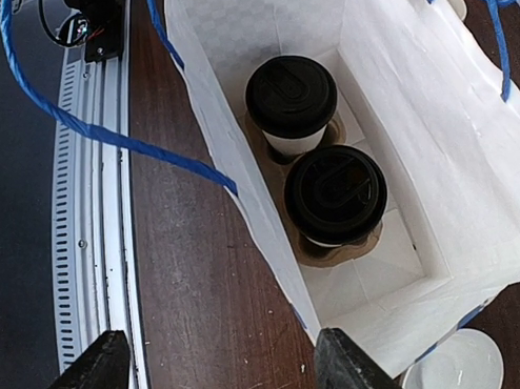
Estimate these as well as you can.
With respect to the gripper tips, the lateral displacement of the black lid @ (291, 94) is 6.7 cm to the right.
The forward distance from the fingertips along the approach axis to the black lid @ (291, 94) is 25.8 cm.
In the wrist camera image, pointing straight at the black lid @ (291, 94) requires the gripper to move up.
